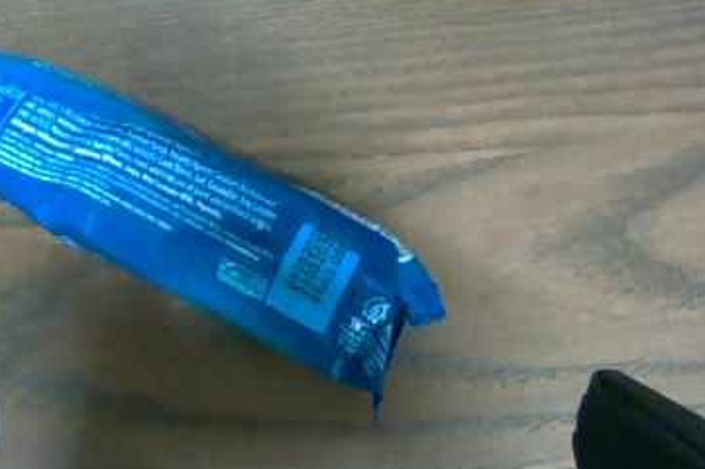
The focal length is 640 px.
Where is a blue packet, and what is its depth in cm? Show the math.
Pixel: (108, 173)
Edges: (109, 259), (180, 124)
Apparent span = sqrt((180 - 109)^2 + (259 - 124)^2) = 153 px
Actual span: about 4.4 cm
Distance from the camera = focal length * actual span / apparent span = 640 * 4.4 / 153 = 18.4 cm
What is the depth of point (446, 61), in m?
0.24
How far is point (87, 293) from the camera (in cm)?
20.1
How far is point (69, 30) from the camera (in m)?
0.24
